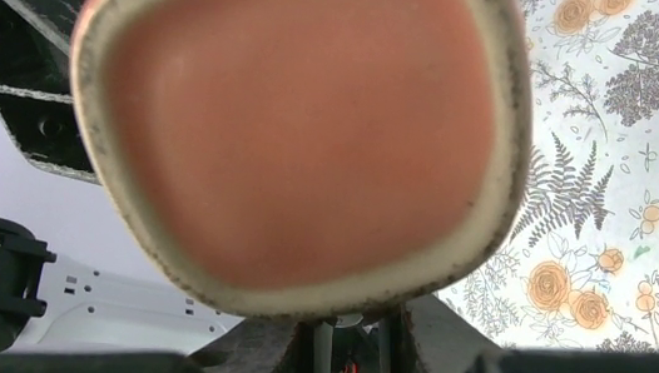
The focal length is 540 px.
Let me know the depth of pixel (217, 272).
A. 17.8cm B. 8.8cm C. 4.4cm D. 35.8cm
B
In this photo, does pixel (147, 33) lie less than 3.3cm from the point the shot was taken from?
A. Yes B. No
B
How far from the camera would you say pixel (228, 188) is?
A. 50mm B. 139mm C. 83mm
C
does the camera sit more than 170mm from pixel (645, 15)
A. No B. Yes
B
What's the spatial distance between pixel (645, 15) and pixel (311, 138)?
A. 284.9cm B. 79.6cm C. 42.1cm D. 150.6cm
C
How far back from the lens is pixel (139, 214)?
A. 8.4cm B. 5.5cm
A
